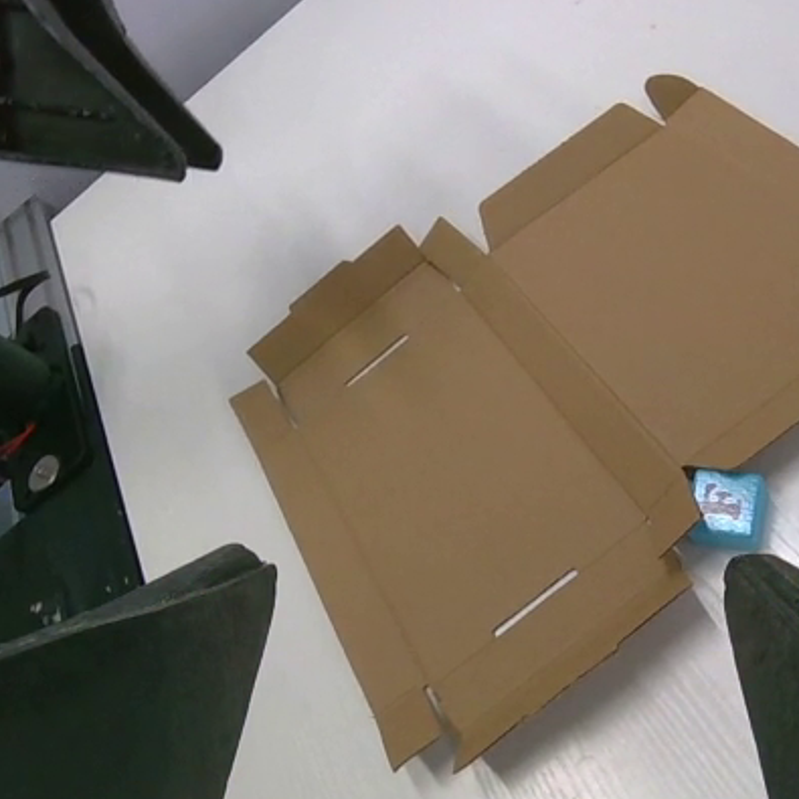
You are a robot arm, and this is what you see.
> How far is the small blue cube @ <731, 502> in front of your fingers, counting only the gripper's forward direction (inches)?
5 in
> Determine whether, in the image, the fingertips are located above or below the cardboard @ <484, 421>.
below
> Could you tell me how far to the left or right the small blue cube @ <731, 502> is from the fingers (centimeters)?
right by 10 cm
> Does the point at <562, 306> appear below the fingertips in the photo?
no
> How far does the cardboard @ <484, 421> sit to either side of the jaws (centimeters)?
left by 1 cm
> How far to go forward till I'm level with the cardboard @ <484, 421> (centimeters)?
22 cm
